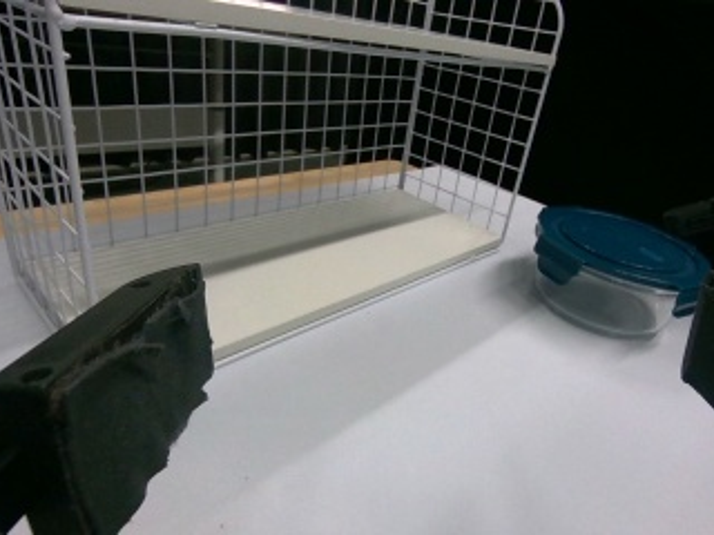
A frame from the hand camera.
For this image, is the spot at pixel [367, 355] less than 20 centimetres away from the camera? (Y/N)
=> N
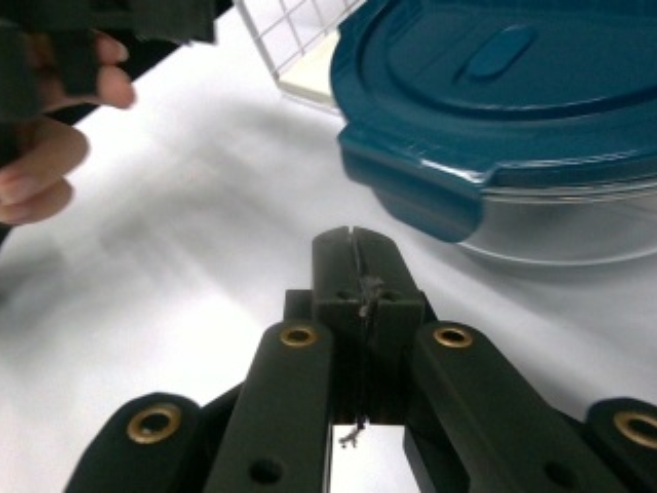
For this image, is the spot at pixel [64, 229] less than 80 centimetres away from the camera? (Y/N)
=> Y
